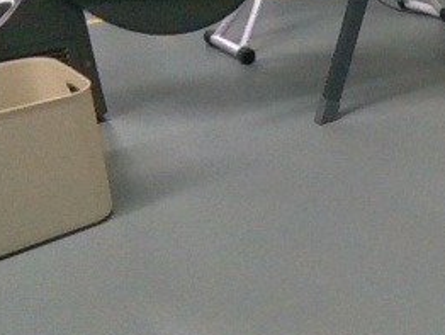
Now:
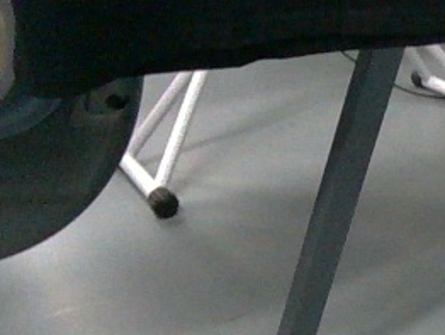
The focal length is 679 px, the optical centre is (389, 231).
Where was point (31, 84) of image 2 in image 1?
moved
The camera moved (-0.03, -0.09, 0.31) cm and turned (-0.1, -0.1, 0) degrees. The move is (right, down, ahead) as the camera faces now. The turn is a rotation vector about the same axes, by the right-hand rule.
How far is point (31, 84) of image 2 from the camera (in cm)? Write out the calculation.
Same point in image 1: it moved, so can't triangulate
Estimated depth ≈ 38.7 cm
